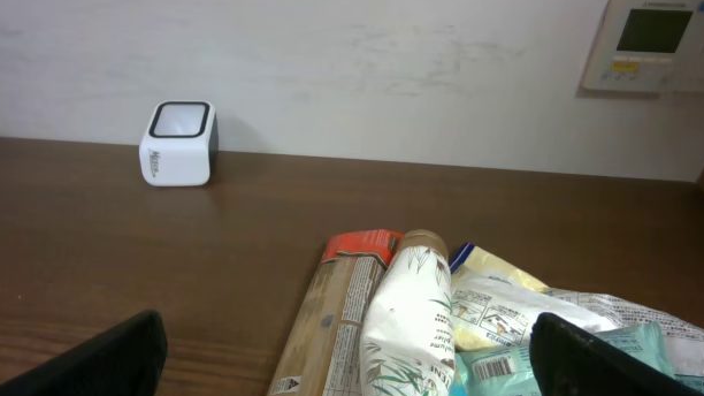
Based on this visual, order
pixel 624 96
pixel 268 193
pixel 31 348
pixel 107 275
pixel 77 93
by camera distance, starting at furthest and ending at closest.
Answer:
pixel 77 93
pixel 624 96
pixel 268 193
pixel 107 275
pixel 31 348

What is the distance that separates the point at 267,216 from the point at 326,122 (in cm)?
21.5

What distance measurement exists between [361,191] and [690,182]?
21.66 inches

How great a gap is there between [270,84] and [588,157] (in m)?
0.524

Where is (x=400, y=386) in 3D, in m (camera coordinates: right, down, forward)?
(0.025, 0.096, 0.191)

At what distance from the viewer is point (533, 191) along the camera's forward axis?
1.827 feet

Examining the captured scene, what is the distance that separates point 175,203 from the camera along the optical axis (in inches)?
18.80

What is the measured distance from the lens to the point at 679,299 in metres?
0.370

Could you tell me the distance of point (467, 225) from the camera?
467 mm

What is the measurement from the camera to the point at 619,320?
276 millimetres

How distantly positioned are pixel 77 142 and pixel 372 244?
59.4 cm

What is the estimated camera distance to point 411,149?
62.0 cm

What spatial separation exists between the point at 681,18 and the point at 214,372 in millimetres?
685

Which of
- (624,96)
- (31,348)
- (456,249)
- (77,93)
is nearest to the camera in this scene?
(31,348)

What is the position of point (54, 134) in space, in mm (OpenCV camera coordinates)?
(-527, -113, 645)

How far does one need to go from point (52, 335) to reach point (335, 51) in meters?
0.468

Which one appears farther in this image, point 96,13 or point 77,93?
point 77,93

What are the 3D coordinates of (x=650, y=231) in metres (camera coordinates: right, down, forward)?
(0.381, 0.043, 0.478)

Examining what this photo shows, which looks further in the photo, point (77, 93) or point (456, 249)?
point (77, 93)

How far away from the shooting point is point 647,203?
21.54 inches

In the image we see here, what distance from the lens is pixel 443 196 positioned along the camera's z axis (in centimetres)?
53.1

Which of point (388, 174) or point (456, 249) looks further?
point (388, 174)

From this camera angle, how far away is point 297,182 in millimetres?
544
